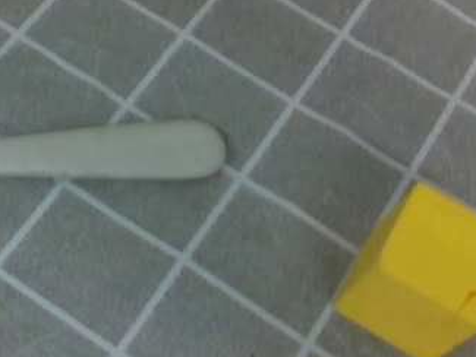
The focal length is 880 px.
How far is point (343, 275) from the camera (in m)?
0.293
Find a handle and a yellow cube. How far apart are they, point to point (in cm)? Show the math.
Handle: at (173, 148), depth ≈ 29.7 cm
Yellow cube: at (426, 277), depth ≈ 25.7 cm
Offset in the image plane ≈ 8.0 cm
Depth offset = 29.7 − 25.7 = 4.0 cm
Distance = √(offset in the image plane² + depth offset²) = √(8.0² + 4.0²) = 8.9 cm
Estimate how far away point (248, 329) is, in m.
0.280
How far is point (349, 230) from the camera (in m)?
0.300
